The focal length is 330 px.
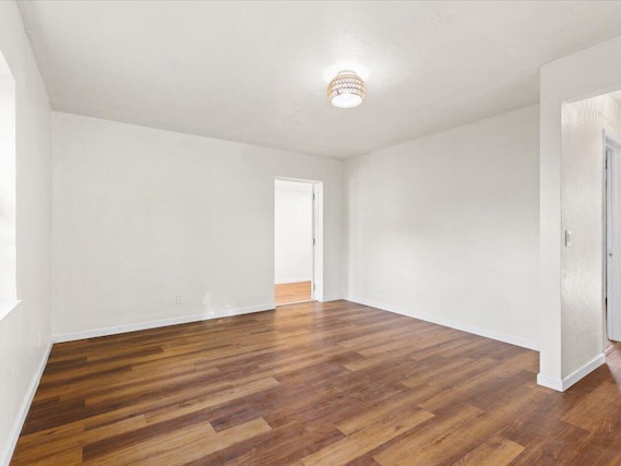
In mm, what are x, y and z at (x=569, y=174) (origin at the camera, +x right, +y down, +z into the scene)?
(2041, -465, 2628)

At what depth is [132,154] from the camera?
400 centimetres

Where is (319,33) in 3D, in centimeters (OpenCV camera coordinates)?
(6, -133, 219)

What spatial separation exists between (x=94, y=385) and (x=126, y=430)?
2.66 feet

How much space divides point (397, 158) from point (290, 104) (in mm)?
2169

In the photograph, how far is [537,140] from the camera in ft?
11.1

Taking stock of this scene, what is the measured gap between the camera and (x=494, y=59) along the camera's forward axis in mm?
2535

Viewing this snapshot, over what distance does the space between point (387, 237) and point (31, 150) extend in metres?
4.27

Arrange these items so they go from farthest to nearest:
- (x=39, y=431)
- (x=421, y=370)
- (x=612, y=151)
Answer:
1. (x=612, y=151)
2. (x=421, y=370)
3. (x=39, y=431)

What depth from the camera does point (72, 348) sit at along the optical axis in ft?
11.1

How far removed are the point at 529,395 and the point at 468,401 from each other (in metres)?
0.50

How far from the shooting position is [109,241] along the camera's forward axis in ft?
12.6

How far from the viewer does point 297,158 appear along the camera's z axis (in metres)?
5.42

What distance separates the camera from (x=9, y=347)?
176 cm

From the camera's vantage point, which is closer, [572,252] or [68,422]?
[68,422]

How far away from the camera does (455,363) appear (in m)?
3.09

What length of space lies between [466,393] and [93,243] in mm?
4044

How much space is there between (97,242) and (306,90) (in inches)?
115

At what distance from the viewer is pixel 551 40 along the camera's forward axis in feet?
7.55

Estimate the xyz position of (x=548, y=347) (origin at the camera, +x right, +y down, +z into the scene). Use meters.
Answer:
(1.87, 0.90, 2.62)

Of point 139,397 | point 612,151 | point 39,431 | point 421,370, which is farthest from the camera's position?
point 612,151

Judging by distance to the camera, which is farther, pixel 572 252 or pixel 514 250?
pixel 514 250

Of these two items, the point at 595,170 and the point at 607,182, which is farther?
the point at 607,182
